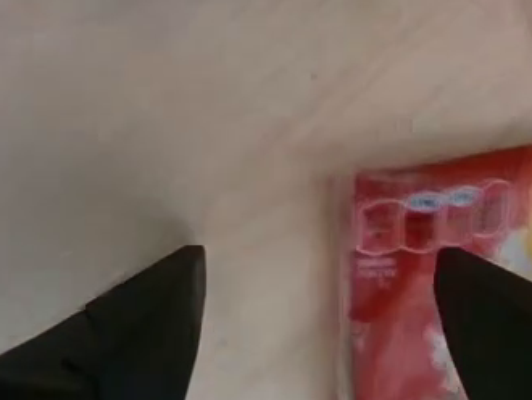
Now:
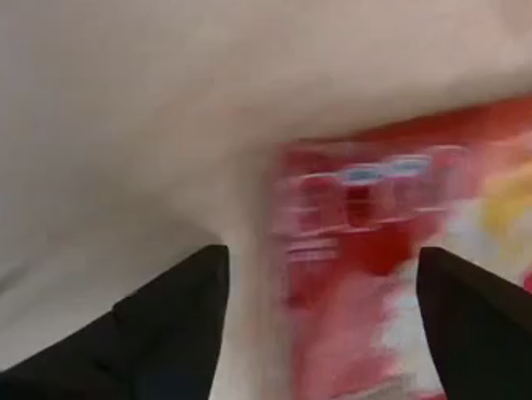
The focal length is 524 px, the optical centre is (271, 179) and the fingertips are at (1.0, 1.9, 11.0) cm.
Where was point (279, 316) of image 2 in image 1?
[346, 329]
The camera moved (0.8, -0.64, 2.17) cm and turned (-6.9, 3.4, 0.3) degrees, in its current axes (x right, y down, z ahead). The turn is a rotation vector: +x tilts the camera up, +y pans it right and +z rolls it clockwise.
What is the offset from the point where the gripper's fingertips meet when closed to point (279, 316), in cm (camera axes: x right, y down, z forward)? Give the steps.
Same point in image 1: (346, 329)
Lens distortion: small
With the camera's turn undone = (346, 329) rotated by (6.9, -3.4, -0.3) degrees = (314, 262)
Parallax in y = 262 - 316 = -54 px
Pixels from centre = 262 - 179 = 83 px
Depth = (focal length · move down - pixels from centre · move ahead) / parallax = (524 · (-0.64) - 83 · 2.17) / (-54) = (-335.36 - 180.11) / (-54) = -515.47 / (-54) = 9.5 cm
Right of the camera = (x - centre x) · depth / focal length = (279 - 271) · 9.5 / 524 = 0.1 cm
Down from the camera = (y - centre y) · depth / focal length = (316 - 179) · 9.5 / 524 = 2.5 cm
Offset = (right, down, depth) - fingertips = (0.1, 2.5, 9.5) - (1.0, 1.9, 11.0) = (-0.9, 0.6, -1.5) cm
Between the fingers? yes
